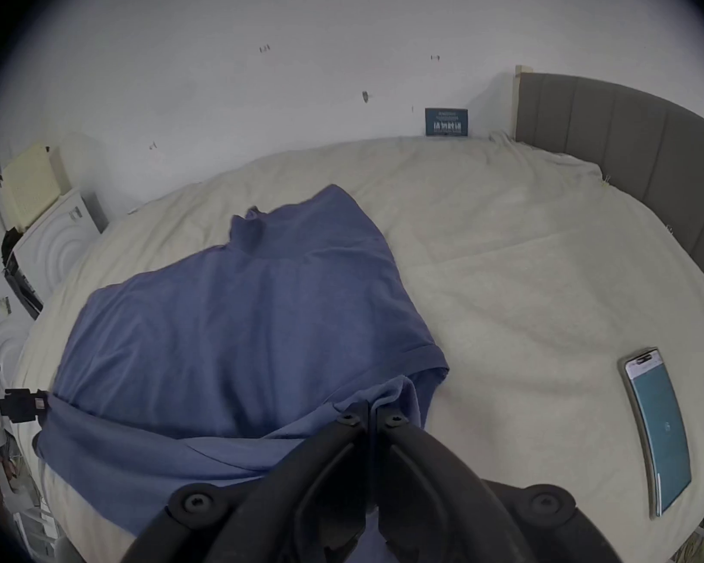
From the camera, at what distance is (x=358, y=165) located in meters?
0.540

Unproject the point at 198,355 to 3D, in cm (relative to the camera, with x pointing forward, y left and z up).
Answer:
(20.3, 15.1, -6.8)

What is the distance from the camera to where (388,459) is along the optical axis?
71 millimetres

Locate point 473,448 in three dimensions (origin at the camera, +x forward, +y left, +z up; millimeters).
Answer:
(121, -77, -109)

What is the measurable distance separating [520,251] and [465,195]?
14.8 centimetres

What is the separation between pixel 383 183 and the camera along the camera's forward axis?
418mm

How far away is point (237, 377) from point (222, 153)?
1.039m

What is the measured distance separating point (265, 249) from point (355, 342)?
176mm

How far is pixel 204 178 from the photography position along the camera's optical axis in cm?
93.2

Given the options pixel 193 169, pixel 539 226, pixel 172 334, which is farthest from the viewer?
pixel 193 169

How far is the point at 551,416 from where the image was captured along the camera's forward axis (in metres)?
0.119

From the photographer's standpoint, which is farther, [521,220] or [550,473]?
[521,220]

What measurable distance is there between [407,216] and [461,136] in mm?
763

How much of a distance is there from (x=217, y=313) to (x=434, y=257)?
236 mm

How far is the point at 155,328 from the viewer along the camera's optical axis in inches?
9.30

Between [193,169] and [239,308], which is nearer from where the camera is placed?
[239,308]

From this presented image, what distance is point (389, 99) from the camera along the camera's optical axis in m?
0.755

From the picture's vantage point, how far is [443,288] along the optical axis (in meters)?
0.218

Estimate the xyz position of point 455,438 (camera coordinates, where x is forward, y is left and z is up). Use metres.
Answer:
(0.129, -0.067, -0.103)

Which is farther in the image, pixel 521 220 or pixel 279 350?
pixel 521 220

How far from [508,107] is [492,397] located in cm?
111.6

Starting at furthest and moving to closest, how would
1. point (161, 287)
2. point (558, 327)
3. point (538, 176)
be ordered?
1. point (538, 176)
2. point (161, 287)
3. point (558, 327)

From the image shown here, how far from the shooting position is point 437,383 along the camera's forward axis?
152mm
